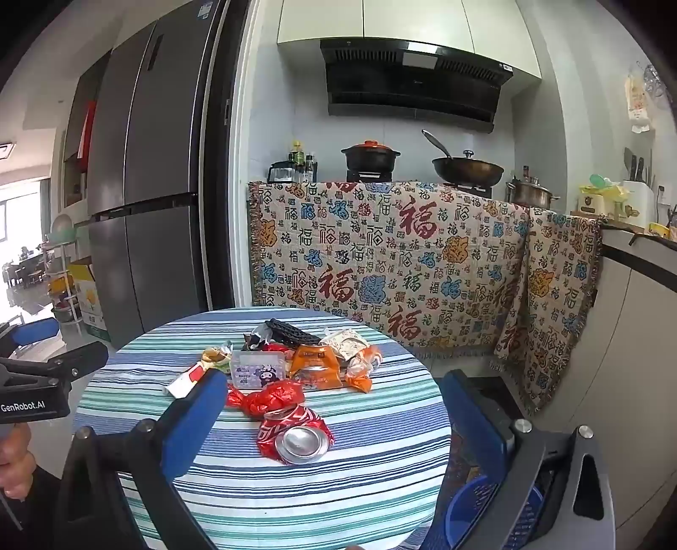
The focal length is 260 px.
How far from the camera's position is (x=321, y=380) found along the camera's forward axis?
39.3 cm

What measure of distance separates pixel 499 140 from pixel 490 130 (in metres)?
0.095

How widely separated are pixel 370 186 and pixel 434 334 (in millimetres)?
541

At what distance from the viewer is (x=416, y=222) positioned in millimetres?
739

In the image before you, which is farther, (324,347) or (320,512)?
(324,347)

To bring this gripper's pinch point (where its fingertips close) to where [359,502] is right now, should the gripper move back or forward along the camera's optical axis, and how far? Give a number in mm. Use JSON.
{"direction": "forward", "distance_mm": 87}

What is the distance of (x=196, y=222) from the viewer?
0.794m

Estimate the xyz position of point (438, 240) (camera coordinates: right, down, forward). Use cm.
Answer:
(32.4, -16.0, 74.9)

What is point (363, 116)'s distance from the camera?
1.130 meters

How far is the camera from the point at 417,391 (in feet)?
1.327

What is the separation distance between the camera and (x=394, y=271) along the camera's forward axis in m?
0.807

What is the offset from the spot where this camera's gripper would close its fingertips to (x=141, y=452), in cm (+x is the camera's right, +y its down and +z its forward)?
(-5.9, 1.2, -7.9)

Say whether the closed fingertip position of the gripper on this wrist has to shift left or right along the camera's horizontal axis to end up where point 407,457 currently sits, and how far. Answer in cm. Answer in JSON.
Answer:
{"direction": "right", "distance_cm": 9.3}

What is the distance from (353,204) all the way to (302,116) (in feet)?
2.651

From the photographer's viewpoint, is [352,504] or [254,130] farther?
[254,130]

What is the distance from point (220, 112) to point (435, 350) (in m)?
1.111

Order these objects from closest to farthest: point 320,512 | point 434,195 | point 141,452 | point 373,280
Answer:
point 141,452 < point 320,512 < point 434,195 < point 373,280

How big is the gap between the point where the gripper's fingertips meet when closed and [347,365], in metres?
0.336

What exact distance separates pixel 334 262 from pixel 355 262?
0.216 feet

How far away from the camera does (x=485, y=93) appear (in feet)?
2.728

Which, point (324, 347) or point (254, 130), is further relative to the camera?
point (254, 130)

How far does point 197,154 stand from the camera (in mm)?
711

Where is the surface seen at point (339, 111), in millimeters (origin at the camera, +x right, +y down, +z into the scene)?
(28, -928, 1103)

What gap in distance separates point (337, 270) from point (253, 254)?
294 millimetres

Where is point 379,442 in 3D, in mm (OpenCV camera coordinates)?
(61, 202, 304)

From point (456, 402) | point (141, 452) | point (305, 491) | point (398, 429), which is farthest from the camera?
point (398, 429)

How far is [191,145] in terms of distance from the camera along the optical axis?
689mm
